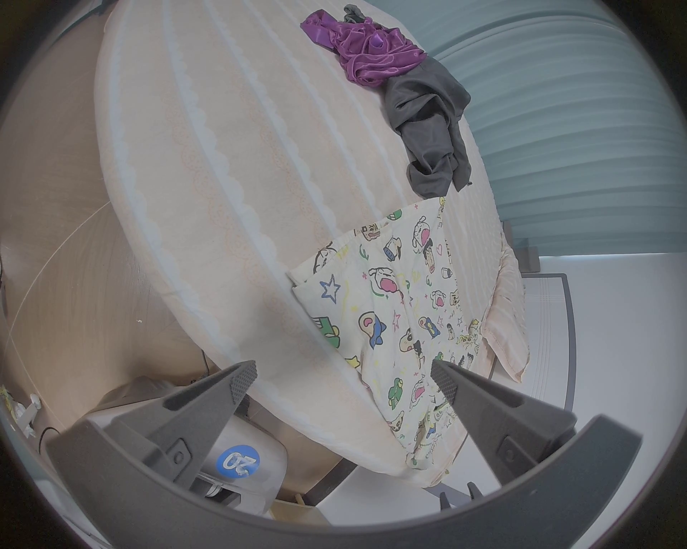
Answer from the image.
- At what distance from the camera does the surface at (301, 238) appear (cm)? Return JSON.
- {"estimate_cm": 17.3}
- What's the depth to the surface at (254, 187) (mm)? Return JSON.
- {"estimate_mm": 144}
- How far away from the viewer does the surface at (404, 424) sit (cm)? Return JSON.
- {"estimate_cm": 26.0}
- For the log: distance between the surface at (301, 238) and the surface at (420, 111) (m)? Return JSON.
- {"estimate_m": 0.322}
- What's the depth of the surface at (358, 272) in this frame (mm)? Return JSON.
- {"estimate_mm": 197}
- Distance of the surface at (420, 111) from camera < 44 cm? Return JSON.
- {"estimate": true}
